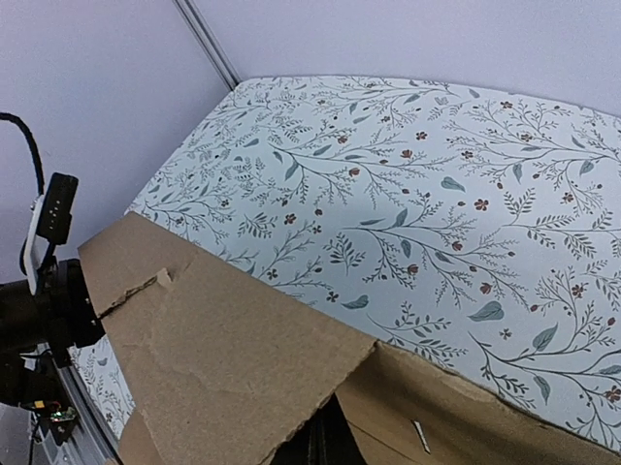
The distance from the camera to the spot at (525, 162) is 13.4 in.
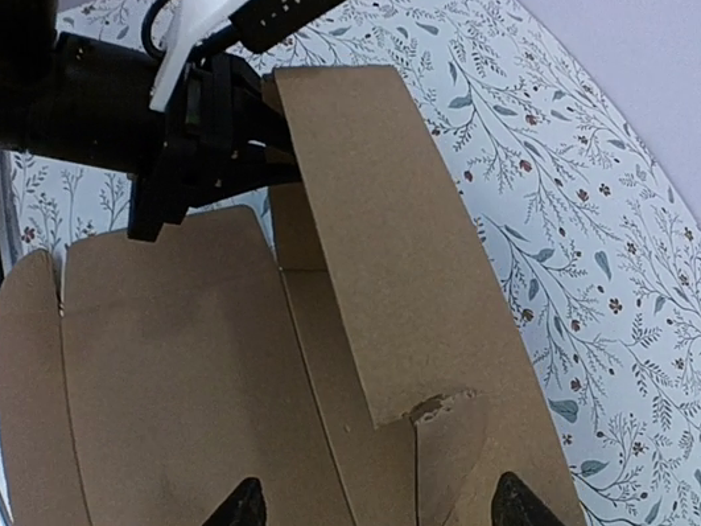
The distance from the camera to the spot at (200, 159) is 6.6 in.
